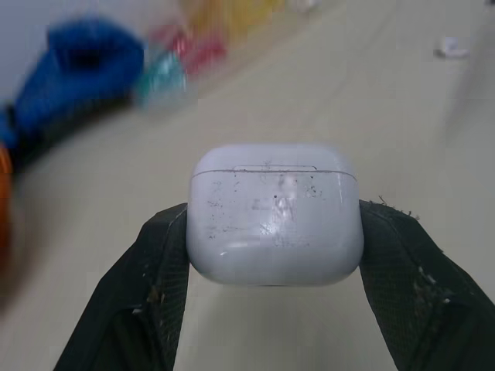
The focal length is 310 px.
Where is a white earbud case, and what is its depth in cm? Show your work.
Location: (276, 216)
Endpoints: (187, 214), (360, 214)
Span in pixels = 360 - 187 = 173 px
Actual span ≈ 4.9 cm
Depth = focal length × actual span / span in pixels = 310 × 4.9 / 173 = 8.8 cm
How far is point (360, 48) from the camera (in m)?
0.370
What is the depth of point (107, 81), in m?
0.356
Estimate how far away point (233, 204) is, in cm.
8.5
